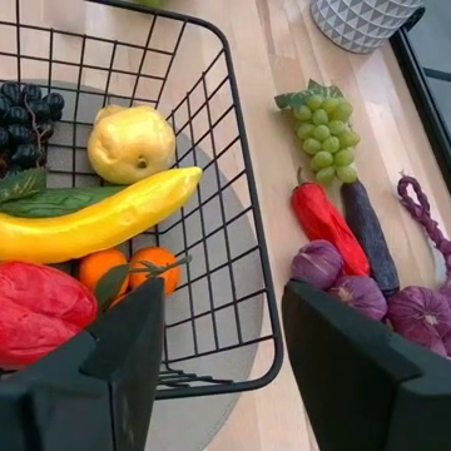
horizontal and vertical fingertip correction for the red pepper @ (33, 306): 0.107 m left and 0.082 m down
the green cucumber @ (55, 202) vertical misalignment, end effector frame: 0.035 m down
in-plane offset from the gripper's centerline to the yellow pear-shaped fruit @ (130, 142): 0.057 m left and 0.001 m up
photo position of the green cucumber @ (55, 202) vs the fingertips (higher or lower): higher
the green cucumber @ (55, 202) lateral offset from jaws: 0.108 m left
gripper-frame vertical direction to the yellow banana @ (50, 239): down
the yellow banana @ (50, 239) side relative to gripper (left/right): left
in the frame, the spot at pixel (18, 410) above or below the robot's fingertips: below
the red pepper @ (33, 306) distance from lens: 0.254 m
